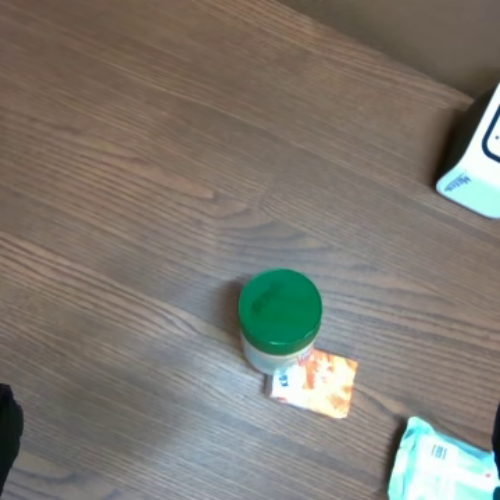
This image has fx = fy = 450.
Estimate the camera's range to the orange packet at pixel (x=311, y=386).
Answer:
About 40.4 cm
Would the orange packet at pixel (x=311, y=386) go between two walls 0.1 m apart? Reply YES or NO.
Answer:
YES
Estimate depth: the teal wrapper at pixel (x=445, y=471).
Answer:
About 43.1 cm
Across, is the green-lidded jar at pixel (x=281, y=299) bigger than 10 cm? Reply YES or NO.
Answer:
NO
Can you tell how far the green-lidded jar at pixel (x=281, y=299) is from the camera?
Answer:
About 35.5 cm
